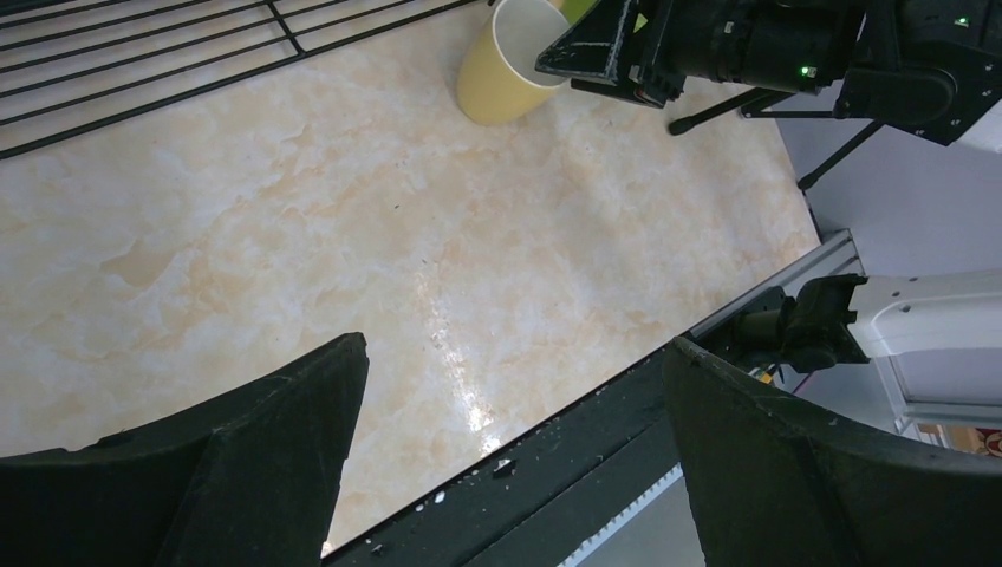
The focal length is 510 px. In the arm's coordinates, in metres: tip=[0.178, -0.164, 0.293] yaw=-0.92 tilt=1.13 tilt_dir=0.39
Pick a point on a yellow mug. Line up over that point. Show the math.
Yellow mug: at (502, 88)
Spot straight below the gripper: (337, 372)
Gap right in the image ≈ 0.101 m
Gap up in the image ≈ 0.228 m
Image right, in the arm's axes = (cos(yaw), sin(yaw)) = (cos(-0.92), sin(-0.92)) = (0.606, -0.796)
Image up, in the arm's axes = (-sin(yaw), cos(yaw)) = (0.796, 0.606)
Move = gap right × image right + gap up × image up = 0.101 × (0.606, -0.796) + 0.228 × (0.796, 0.606) = (0.243, 0.058) m
New position = tip + move = (0.178, -0.164) + (0.243, 0.058) = (0.421, -0.106) m
Distance to move = √(0.243² + 0.058²) = 0.250 m
Lined up to begin with (within 0.02 m)? 0.250 ≥ 0.02, so no
